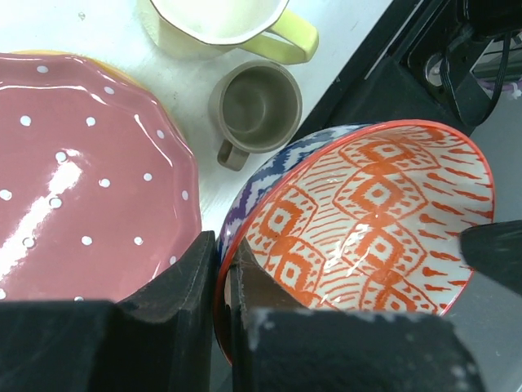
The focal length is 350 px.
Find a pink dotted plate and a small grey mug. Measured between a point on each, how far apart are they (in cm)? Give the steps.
Pink dotted plate: at (45, 171), depth ≈ 23.4 cm
Small grey mug: at (254, 106), depth ≈ 30.2 cm
Gap in the image plane ≈ 15.5 cm
Depth gap = 30.2 − 23.4 = 6.8 cm
Total distance = √(gap in the image plane² + depth gap²) = √(15.5² + 6.8²) = 16.9 cm
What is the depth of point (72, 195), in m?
0.240
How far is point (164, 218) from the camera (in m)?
0.261
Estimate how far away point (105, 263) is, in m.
0.251
